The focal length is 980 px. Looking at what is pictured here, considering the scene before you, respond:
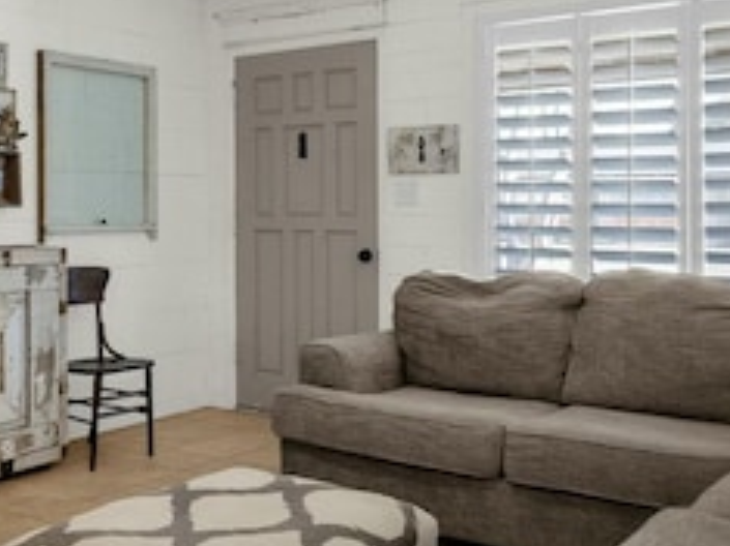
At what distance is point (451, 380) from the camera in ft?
13.7

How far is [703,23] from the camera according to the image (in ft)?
15.4

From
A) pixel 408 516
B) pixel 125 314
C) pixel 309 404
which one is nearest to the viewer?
pixel 408 516

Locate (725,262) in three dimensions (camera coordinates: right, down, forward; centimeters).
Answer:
(148, -7, 471)

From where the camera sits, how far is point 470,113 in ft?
17.0

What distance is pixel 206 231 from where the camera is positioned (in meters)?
6.05

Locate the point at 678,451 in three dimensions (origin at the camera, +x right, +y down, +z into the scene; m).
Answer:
(0.89, 0.52, 3.31)

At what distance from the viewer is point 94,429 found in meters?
4.56

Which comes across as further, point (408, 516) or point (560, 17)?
point (560, 17)

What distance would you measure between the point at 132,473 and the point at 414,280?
156 cm

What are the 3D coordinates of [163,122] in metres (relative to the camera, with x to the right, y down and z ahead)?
(-1.19, -0.89, 5.65)

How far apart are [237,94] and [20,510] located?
296 centimetres

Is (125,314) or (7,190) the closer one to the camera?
(7,190)

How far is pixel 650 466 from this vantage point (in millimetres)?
3301

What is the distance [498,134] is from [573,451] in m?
2.13

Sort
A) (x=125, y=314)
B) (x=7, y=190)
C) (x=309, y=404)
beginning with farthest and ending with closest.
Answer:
(x=125, y=314), (x=7, y=190), (x=309, y=404)

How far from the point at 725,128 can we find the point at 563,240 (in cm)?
83

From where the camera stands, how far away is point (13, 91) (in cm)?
464

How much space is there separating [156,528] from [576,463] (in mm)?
1544

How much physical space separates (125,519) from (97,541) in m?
0.15

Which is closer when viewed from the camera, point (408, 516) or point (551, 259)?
point (408, 516)

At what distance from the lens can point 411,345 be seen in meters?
4.29

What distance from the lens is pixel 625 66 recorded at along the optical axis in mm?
4843
